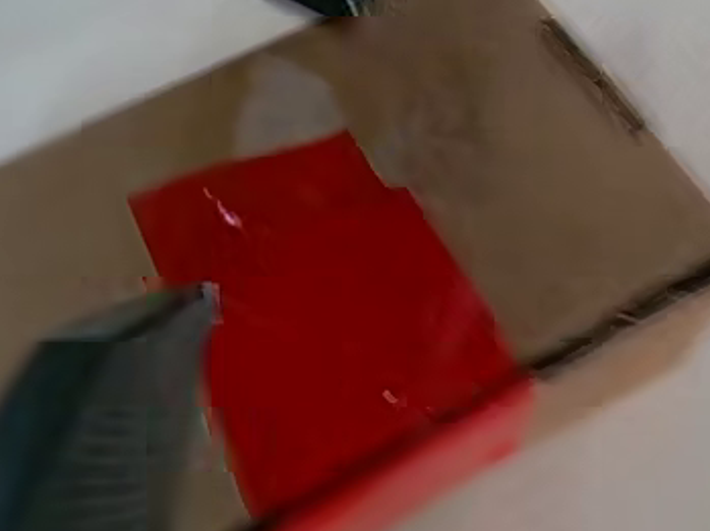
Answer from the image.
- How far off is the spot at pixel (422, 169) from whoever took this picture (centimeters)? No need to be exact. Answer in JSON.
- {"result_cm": 14}
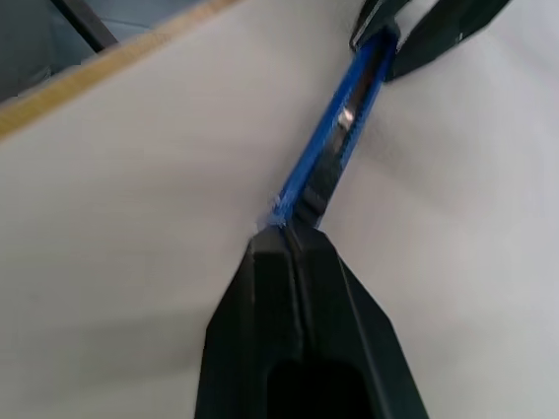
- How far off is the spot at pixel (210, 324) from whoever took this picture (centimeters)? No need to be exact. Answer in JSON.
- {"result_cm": 7}
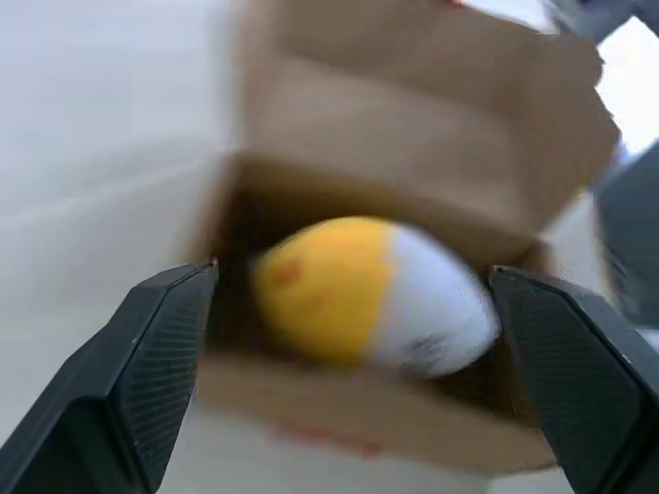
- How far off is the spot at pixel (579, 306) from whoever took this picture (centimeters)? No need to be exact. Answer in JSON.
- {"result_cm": 7}
